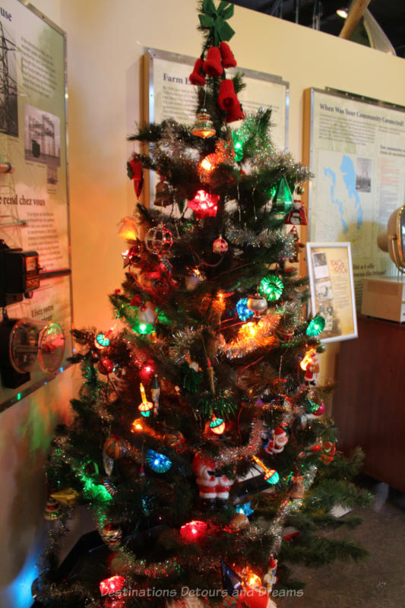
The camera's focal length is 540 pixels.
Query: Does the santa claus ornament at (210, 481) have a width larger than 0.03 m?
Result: yes
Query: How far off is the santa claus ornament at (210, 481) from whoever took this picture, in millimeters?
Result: 1272 mm
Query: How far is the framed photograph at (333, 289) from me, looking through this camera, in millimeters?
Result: 1889 mm
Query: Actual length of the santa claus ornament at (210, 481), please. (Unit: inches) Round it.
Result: 5 in
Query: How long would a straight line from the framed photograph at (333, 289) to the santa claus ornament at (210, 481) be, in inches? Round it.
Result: 35 in
